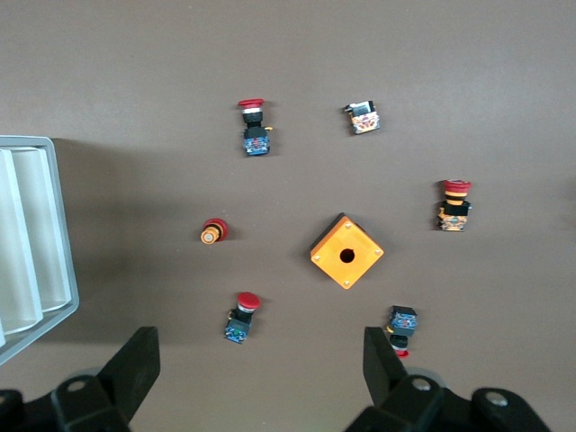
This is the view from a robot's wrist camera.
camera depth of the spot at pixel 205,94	51.1 cm.
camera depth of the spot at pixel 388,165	52.7 cm.
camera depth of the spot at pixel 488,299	57.0 cm.
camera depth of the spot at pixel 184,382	62.0 cm.
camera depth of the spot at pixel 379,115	51.1 cm.
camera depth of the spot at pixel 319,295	57.6 cm.
